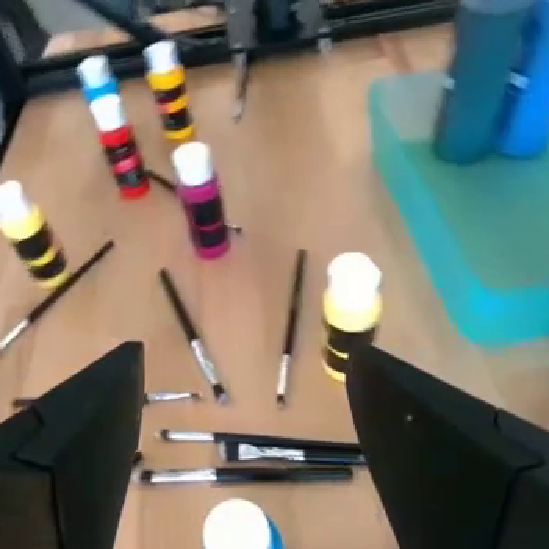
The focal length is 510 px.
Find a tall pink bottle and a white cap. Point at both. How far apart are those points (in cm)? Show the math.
Tall pink bottle: at (191, 157), depth ~ 37.4 cm
White cap: at (235, 526), depth ~ 20.5 cm
Difference across the image ~ 19.1 cm
Depth difference = 37.4 - 20.5 = 16.9 cm
Distance = sqrt(difference across the image**2 + depth difference**2) = sqrt(19.1**2 + 16.9**2) = 25.5 cm
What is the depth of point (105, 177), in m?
0.545
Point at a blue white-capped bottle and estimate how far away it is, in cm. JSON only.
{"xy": [93, 69], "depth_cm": 50.3}
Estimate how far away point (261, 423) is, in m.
0.336
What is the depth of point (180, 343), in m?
0.390
